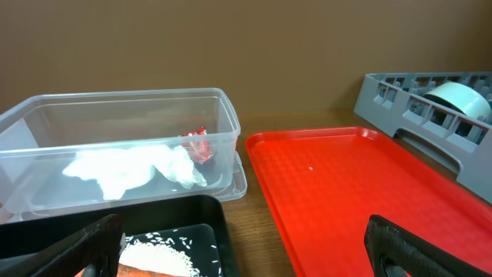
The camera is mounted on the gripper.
**Could you estimate how far the red wrapper at (198, 148) is from the camera (mm)? Number only.**
307

**how much do we shift the wrist sideways to center the fingers on the red wrapper at (198, 148)
Measure in mm. Number only. Positive means right.**
-58

